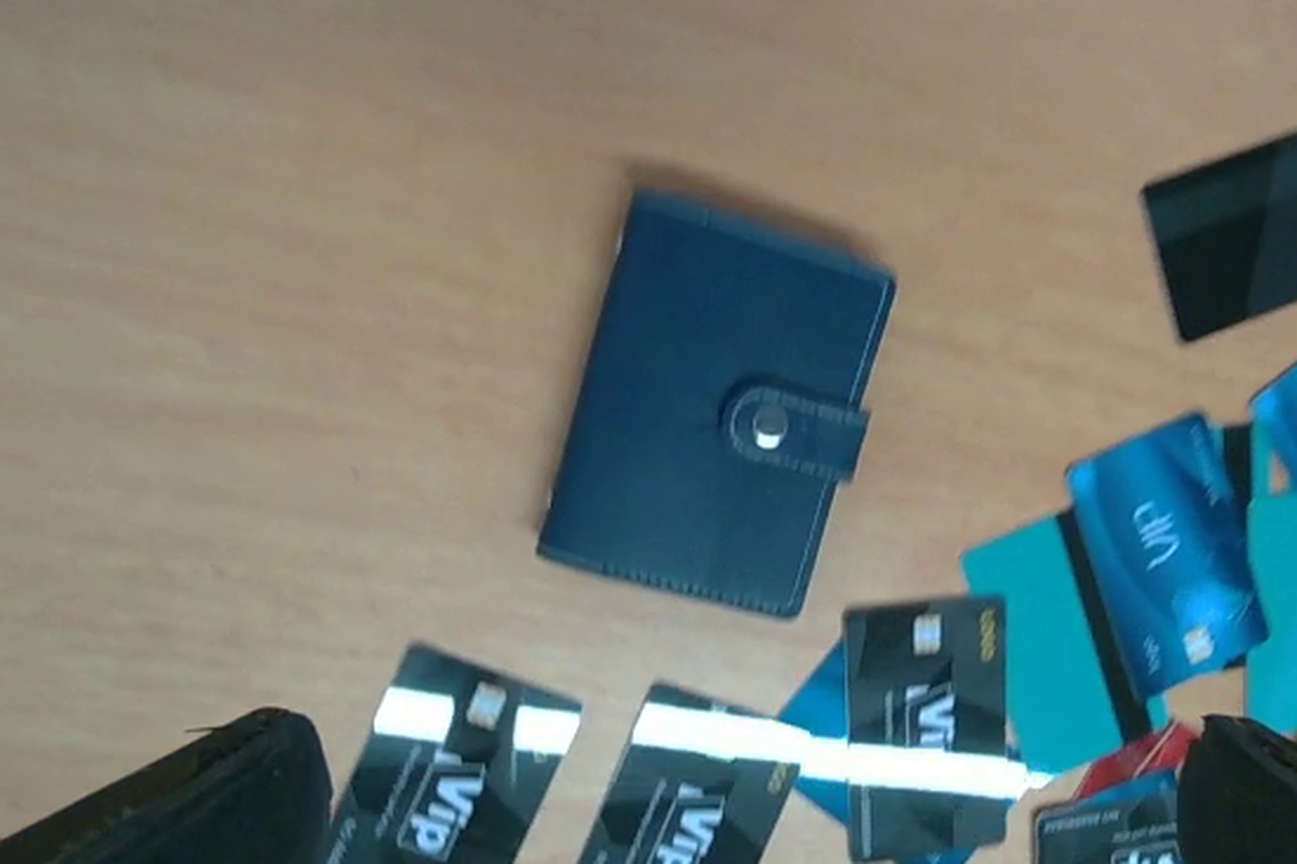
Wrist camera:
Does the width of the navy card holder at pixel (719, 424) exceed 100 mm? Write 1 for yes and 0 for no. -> 0
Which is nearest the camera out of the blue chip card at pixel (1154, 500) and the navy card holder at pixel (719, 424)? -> Pretty sure it's the navy card holder.
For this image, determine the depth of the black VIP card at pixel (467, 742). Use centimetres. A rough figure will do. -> That's 27 cm.
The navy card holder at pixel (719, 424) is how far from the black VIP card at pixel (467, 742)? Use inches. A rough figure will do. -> Around 5 in.
